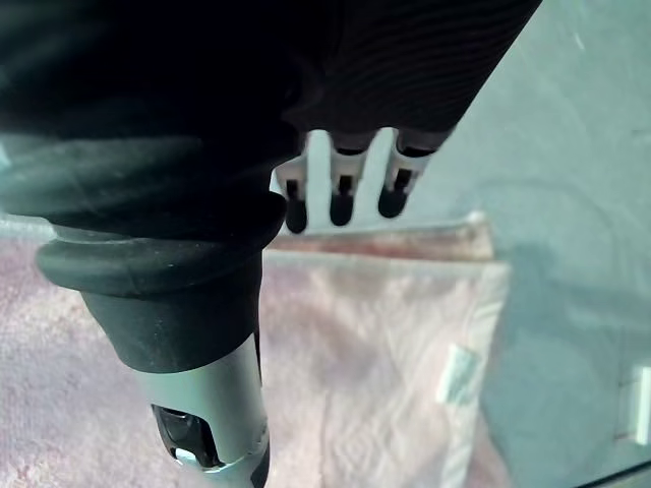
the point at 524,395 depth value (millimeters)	256
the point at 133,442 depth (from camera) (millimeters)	171
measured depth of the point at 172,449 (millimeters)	73
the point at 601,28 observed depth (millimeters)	280
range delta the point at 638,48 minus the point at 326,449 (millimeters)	94
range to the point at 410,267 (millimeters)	222
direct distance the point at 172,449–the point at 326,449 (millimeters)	159
